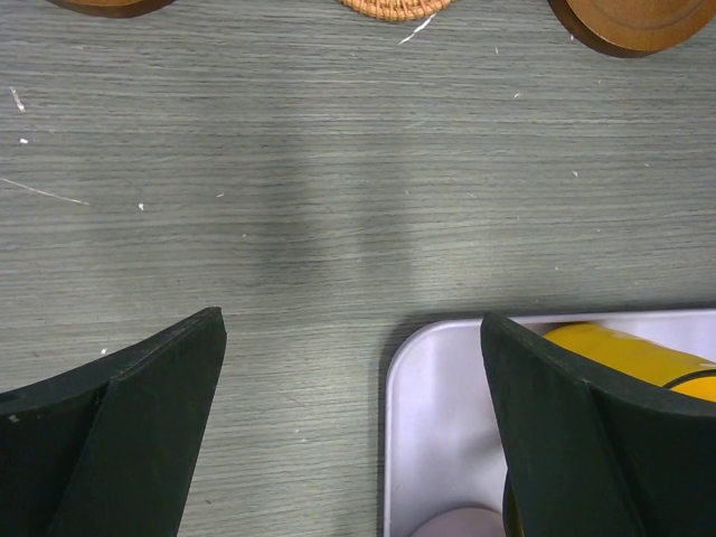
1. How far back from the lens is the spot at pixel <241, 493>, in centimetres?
23.3 centimeters
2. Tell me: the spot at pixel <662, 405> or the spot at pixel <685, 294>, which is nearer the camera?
The spot at pixel <662, 405>
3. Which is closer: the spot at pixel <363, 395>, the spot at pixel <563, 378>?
The spot at pixel <563, 378>
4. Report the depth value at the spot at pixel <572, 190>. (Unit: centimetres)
24.0 centimeters
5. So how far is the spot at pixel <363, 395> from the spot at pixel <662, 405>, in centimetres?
17.8 centimeters
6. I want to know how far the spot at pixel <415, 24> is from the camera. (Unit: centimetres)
21.4 centimeters
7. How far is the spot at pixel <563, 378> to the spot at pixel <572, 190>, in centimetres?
18.0 centimeters
